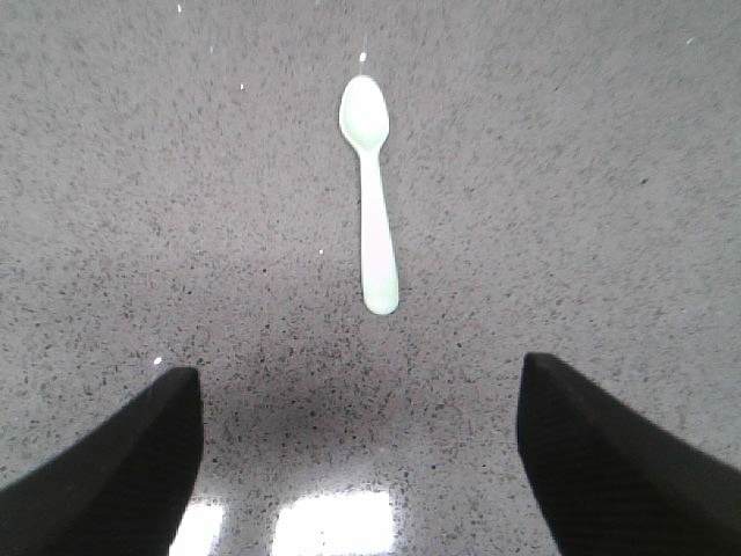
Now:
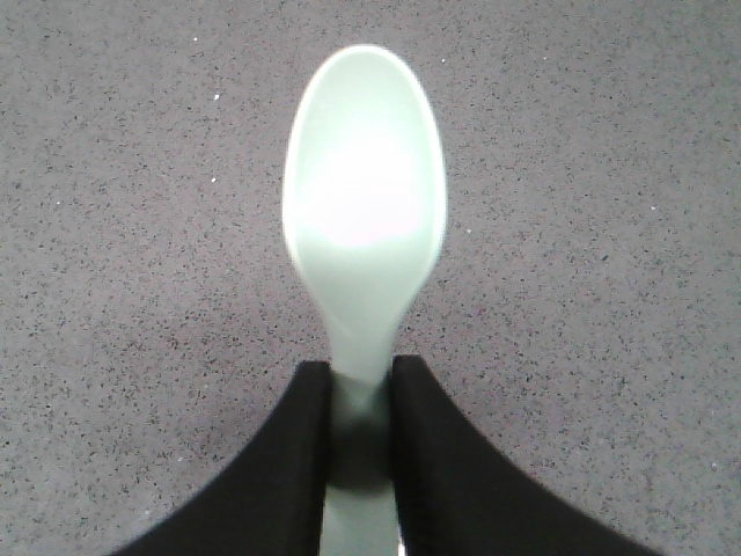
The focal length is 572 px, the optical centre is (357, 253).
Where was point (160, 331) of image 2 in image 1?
[141, 214]
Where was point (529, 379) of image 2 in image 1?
[558, 302]
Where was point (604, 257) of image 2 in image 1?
[643, 181]
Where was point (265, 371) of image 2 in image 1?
[264, 269]
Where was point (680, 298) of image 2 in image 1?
[718, 231]
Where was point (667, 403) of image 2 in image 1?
[701, 339]
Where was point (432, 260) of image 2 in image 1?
moved
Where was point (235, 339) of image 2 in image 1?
[230, 232]
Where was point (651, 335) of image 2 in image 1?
[687, 267]
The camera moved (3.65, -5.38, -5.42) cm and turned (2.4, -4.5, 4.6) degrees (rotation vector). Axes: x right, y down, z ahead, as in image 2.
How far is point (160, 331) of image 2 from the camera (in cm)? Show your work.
In image 1: (141, 214)
Lens distortion: small
Corrected for the turn = (141, 214) rotated by (-2.4, 4.5, -4.6) degrees = (190, 254)
Shift in y = 254 − 331 = -77 px
Pixels from centre = 254 − 253 = 1 px
Depth = (focal length × move down − pixels from centre × move ahead) ÷ shift = (572 × (-5.38) − 1 × (-5.42)) ÷ (-77) = (-3077.36 − (-5.42)) ÷ (-77) = -3071.94 ÷ (-77) = 39.9 cm
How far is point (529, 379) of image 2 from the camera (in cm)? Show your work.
In image 1: (558, 302)
Lens distortion: small
Corrected for the turn = (558, 302) rotated by (-2.4, 4.5, -4.6) degrees = (615, 309)
Shift in x = 615 − 529 = 86 px
Pixels from centre = 615 − 357 = 258 px
Depth = (focal length × move right − pixels from centre × move ahead) ÷ shift = (572 × 3.65 − 258 × (-5.42)) ÷ 86 = (2087.8 − (-1398.36)) ÷ 86 = 3486.16 ÷ 86 = 40.5 cm
